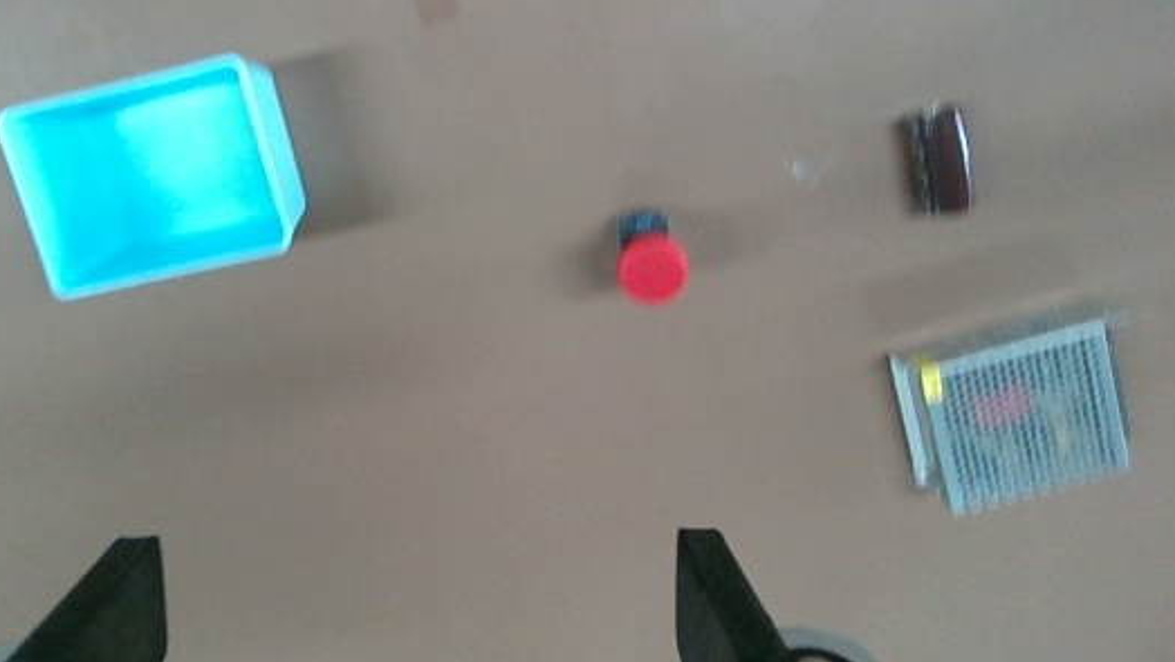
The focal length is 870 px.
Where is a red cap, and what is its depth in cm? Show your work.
Position in the image: (655, 270)
Endpoints: (617, 268), (689, 268)
Apparent span = 689 - 617 = 72 px
Actual span ≈ 3.8 cm
Depth = focal length × actual span / apparent span = 870 × 3.8 / 72 = 45.9 cm
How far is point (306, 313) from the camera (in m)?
0.561
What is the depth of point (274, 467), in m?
0.586
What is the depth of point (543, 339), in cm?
55.9
